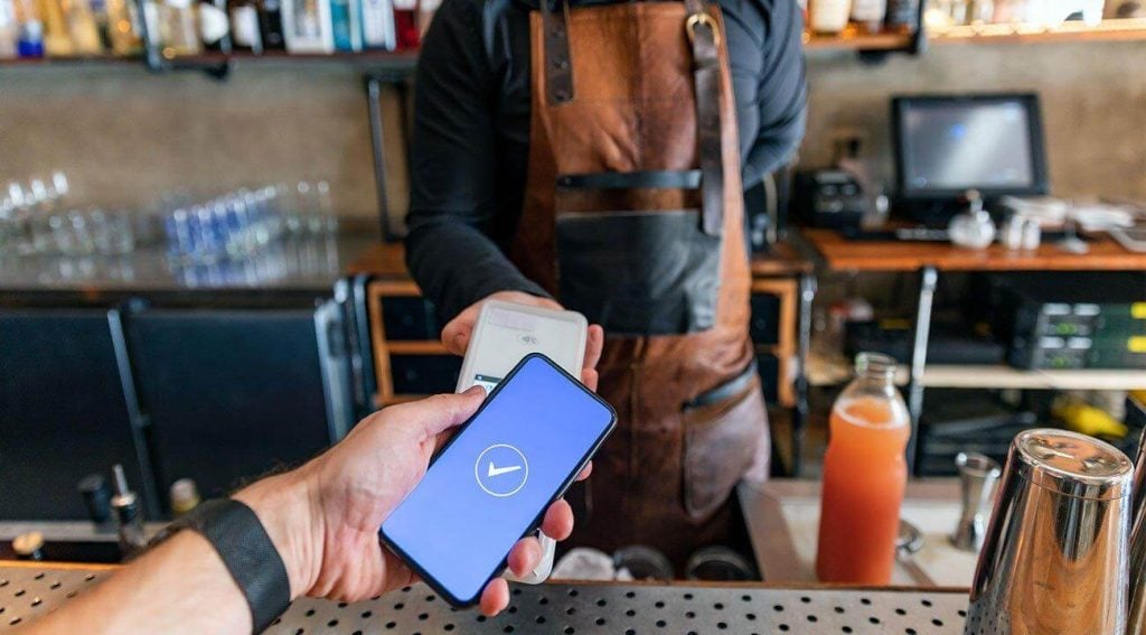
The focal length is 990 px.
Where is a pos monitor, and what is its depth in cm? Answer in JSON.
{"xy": [965, 150], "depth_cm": 217.2}
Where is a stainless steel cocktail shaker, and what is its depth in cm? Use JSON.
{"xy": [1057, 541], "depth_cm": 61.4}
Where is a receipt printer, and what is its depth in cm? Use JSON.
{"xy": [828, 198], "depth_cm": 215.3}
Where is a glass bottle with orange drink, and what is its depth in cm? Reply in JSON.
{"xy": [864, 477], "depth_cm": 89.4}
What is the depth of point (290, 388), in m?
1.993
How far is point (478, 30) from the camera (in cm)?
114.2
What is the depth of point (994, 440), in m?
2.069
